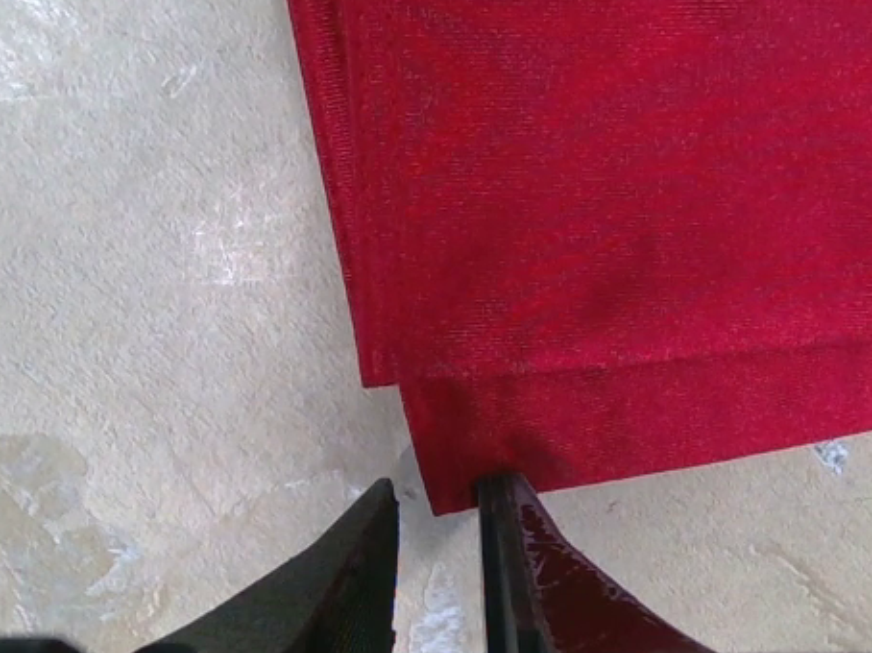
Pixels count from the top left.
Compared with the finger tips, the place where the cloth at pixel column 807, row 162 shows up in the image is higher.
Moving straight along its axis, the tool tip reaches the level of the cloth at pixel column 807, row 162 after 0.031 m.
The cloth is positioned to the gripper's right.
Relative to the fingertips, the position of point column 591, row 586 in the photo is lower.
